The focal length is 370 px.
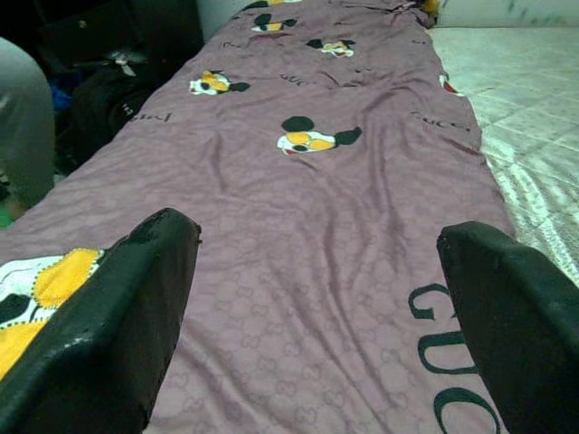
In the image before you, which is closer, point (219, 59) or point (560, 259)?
point (560, 259)

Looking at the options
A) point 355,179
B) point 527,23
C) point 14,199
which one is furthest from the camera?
point 527,23

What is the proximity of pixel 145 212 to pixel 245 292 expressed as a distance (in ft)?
0.660

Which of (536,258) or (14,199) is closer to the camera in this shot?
(536,258)

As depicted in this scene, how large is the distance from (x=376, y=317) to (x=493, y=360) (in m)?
0.250

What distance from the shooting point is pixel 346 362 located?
0.287m

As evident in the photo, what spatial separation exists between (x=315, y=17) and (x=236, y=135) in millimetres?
642

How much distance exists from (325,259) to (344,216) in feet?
0.239

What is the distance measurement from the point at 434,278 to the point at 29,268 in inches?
16.39

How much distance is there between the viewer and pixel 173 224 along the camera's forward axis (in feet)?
0.279

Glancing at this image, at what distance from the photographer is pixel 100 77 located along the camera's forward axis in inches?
39.18

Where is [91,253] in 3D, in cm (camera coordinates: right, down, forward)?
(-20.8, 4.2, 39.2)

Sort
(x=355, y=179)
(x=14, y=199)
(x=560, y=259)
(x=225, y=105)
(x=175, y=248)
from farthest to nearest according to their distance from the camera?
(x=14, y=199)
(x=225, y=105)
(x=355, y=179)
(x=560, y=259)
(x=175, y=248)

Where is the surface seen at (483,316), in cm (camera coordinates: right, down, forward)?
(4.3, 2.3, 8.1)

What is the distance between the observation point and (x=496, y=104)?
695 mm

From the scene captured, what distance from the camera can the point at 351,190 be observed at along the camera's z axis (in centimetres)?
46.9

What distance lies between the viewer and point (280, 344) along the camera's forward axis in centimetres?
30.2

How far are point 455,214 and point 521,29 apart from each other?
3.274 ft

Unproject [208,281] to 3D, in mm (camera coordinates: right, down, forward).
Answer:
(-78, 66, 362)

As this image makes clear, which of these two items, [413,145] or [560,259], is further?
[413,145]

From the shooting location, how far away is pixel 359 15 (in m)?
1.074

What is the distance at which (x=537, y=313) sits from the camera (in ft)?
0.205

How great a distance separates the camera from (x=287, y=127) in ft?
2.061
